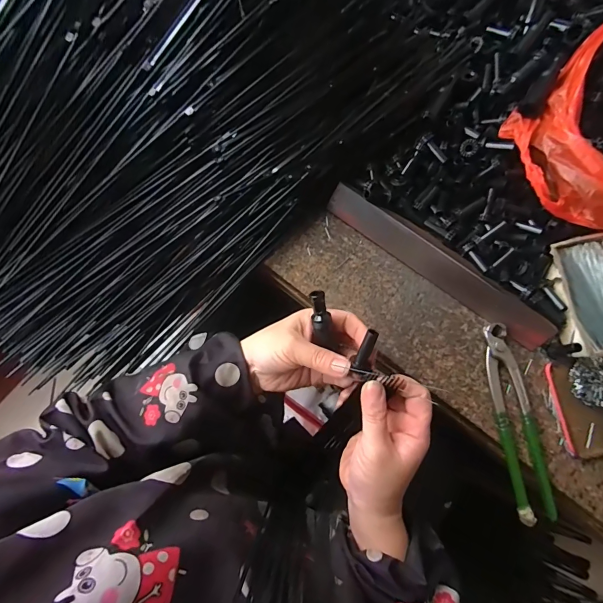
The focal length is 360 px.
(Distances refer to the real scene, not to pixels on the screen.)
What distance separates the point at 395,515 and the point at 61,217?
0.422 meters

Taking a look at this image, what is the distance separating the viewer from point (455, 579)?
0.287m

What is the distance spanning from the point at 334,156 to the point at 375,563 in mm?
377

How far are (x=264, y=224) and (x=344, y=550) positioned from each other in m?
0.316

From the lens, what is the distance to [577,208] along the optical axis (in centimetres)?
37.4

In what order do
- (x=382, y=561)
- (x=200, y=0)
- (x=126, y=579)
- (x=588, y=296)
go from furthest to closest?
1. (x=588, y=296)
2. (x=200, y=0)
3. (x=382, y=561)
4. (x=126, y=579)

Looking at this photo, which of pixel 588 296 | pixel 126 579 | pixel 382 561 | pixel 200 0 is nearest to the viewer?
pixel 126 579

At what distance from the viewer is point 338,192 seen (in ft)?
1.379

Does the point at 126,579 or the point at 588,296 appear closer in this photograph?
the point at 126,579

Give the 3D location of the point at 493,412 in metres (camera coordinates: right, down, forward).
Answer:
(0.206, 0.119, 0.386)

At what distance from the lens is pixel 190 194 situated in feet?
1.262

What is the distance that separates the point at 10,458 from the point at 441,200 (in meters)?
0.482

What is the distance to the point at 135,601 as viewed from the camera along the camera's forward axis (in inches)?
6.98

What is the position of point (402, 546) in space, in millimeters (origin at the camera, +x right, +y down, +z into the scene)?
(80, 194, 285)

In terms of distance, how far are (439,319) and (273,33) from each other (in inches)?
13.87

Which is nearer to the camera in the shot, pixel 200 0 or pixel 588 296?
pixel 200 0

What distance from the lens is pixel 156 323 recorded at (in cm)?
38.8

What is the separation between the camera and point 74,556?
0.186 m

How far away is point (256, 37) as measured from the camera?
369mm

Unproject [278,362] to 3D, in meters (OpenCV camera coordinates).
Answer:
(-0.020, 0.052, 0.310)

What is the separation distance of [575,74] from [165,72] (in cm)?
41.4

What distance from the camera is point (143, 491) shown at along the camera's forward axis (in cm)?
24.0

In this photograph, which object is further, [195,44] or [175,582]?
[195,44]
